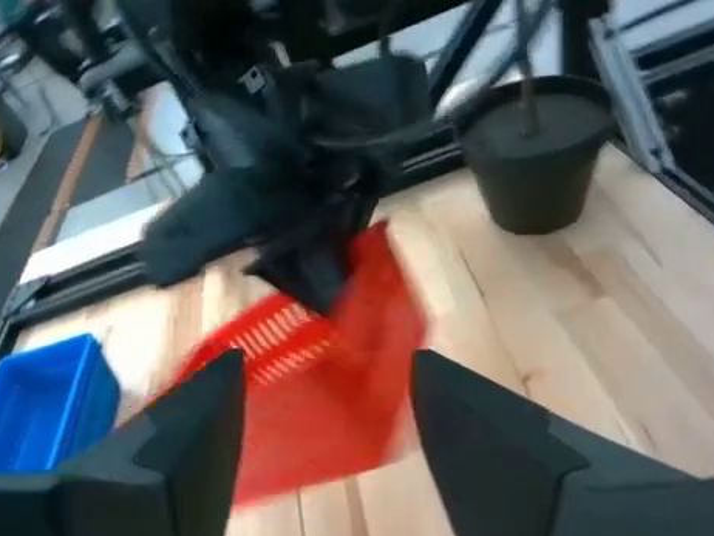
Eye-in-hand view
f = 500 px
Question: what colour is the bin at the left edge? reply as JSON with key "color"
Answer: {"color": "blue"}

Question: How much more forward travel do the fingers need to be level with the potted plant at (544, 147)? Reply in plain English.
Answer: The approach depth from the fingertips to the potted plant at (544, 147) is about 30.5 centimetres.

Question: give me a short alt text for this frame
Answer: Robot gripper and a second dark arm working at a basket on a wooden table.

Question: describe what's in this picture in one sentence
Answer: A blurry wrist-camera view of a dark robot arm over a wooden tabletop, with a slotted basket, a plastic bin and a round pot around it.

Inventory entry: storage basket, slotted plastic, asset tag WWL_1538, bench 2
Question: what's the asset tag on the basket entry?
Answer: WWL_1538

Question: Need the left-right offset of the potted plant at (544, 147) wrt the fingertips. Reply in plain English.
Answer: The TCP must translate sideways to align with the potted plant at (544, 147), by 19.2 centimetres to the right.

